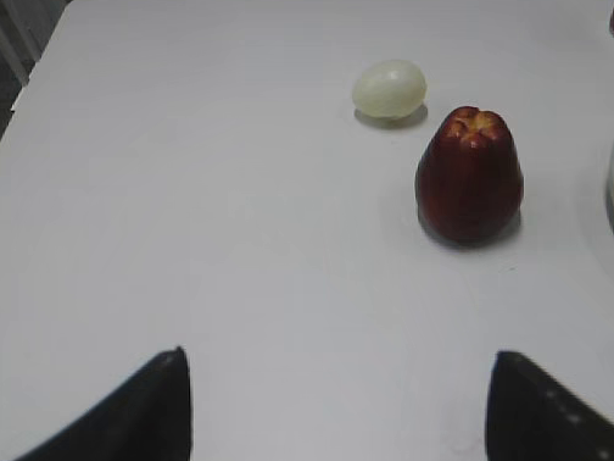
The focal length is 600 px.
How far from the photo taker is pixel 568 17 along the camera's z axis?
1.899ft

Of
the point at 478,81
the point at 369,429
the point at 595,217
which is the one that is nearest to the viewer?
the point at 369,429

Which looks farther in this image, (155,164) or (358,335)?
(155,164)

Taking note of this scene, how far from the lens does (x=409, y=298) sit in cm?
36.4

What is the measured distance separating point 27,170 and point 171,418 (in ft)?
1.468

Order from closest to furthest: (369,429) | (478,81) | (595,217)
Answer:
(369,429) → (595,217) → (478,81)

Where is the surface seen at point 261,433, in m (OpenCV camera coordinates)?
(-0.024, 0.105, 0.310)

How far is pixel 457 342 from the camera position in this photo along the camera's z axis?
13.16 inches

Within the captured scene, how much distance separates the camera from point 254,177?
466 millimetres

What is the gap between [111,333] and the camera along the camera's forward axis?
0.371 meters

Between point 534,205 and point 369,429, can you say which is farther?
point 534,205

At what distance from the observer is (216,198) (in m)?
0.454

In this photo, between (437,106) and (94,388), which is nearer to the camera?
(94,388)

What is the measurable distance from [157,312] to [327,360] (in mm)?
115

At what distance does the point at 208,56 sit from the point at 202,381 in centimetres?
36.3

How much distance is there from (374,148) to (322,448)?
251 mm

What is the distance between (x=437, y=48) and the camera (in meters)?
0.566

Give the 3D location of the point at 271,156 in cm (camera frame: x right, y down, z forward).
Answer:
(-2.9, -5.9, 48.1)

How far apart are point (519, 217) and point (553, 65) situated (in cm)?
19.8

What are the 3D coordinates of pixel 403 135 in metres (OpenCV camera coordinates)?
(0.078, -0.076, 0.480)

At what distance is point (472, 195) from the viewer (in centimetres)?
36.5

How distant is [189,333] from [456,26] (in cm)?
40.7

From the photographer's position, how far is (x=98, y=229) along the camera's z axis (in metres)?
0.440
